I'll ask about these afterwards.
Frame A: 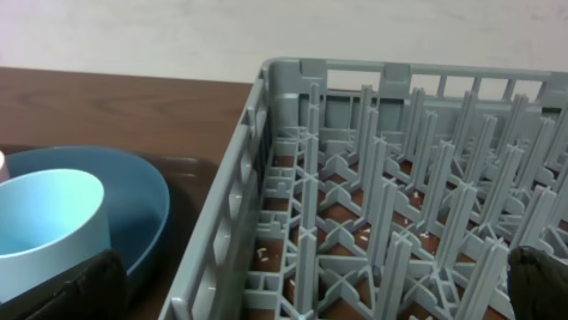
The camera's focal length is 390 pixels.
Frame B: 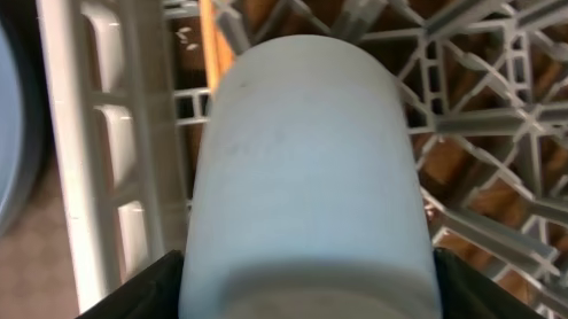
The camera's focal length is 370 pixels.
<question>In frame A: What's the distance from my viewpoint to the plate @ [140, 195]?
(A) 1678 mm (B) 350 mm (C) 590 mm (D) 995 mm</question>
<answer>(B) 350 mm</answer>
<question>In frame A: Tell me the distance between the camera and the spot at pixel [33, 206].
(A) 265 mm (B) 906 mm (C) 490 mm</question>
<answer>(A) 265 mm</answer>
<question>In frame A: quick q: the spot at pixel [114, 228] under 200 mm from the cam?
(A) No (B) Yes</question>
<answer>(A) No</answer>
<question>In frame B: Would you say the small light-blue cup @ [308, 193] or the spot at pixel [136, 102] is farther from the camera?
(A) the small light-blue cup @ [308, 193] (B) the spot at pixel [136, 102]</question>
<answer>(B) the spot at pixel [136, 102]</answer>
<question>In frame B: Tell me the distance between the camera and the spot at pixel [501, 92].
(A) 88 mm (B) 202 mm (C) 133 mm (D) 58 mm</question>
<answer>(B) 202 mm</answer>
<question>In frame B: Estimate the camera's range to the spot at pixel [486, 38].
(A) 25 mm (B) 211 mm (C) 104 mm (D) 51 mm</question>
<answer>(B) 211 mm</answer>
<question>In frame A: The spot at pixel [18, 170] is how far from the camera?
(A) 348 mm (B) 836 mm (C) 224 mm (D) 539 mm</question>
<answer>(A) 348 mm</answer>
